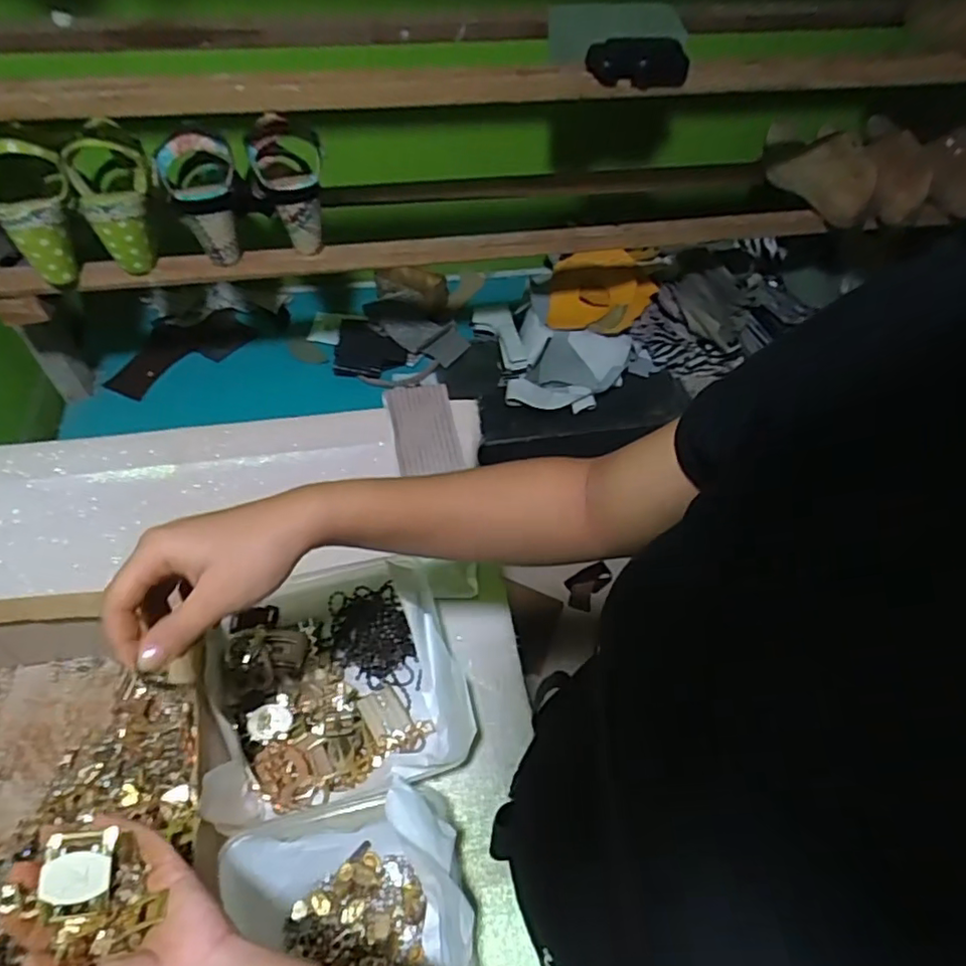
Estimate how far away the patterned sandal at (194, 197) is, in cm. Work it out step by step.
Endpoints: (208, 132), (216, 265)
Actual size ≈ 15.2 cm
Apparent size = √((216 − 208)² + (265 − 132)²) = 133 px
Focal length ≈ 610 px
Depth = focal length × actual size ÷ apparent size = 610 × 15.2 ÷ 133 = 69.7 cm
